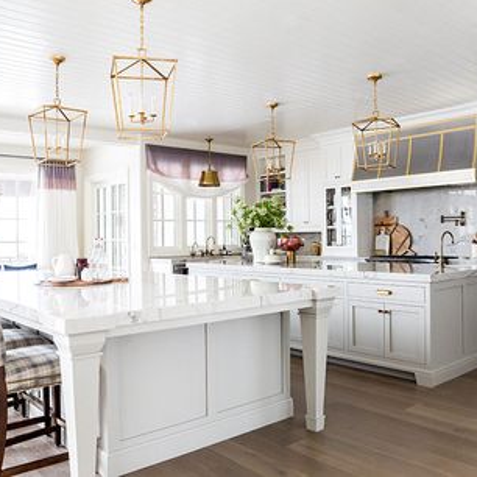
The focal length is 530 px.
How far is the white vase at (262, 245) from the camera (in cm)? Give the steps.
Edge pixels: (262, 227), (262, 262)
Real size ~ 35.4 cm
Size in the image = 262 - 227 = 35 px
Distance from the camera = focal length * real size / size in the image = 530 * 35.4 / 35 = 536.1 cm
